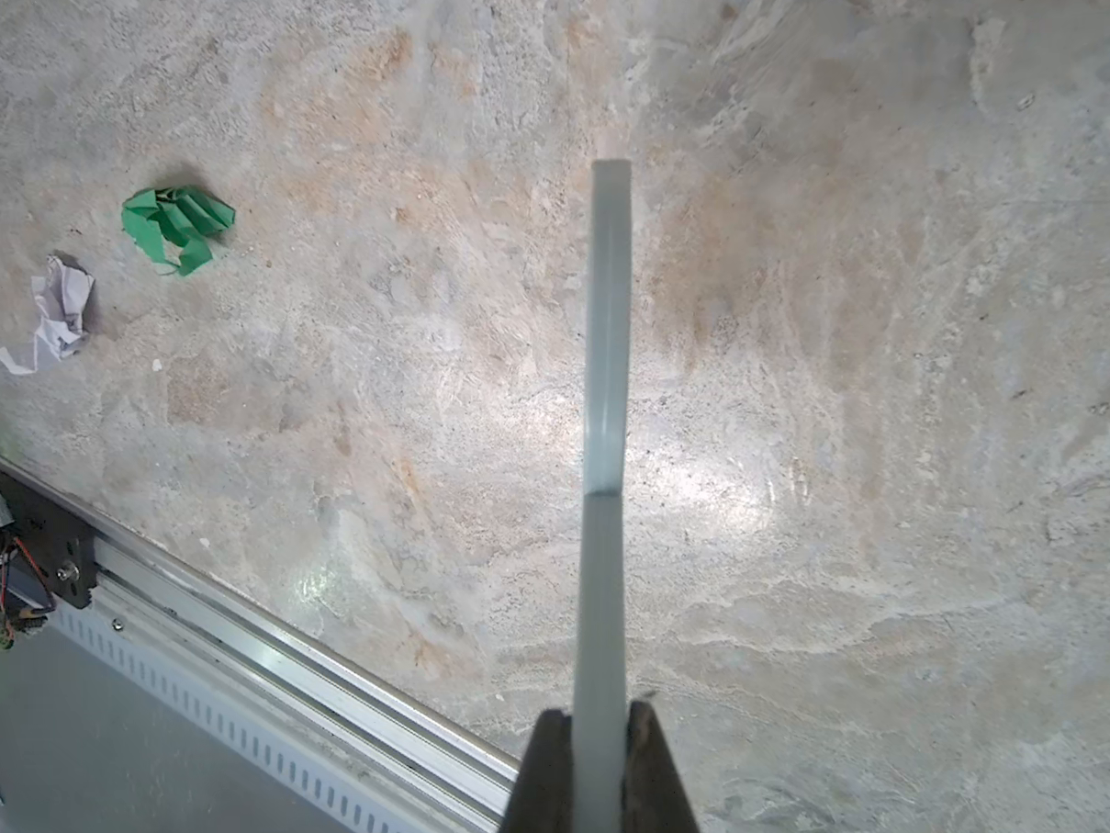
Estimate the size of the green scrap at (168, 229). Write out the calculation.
Physical span ~ 4.0 cm
Opposite edges: (150, 258), (195, 187)
Apparent span = sqrt((195 - 150)**2 + (258 - 187)**2) = 84 px
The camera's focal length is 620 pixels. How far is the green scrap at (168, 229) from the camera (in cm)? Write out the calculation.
Depth = focal length * physical span / apparent span = 620 * 4.0 / 84 = 29.5 cm
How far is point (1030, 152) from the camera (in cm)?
19.1
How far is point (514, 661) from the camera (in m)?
0.33
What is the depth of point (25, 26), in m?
0.33
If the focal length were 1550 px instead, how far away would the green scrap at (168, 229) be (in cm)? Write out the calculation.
Depth = focal length * physical span / apparent span = 1550 * 4.0 / 84 = 73.8 cm
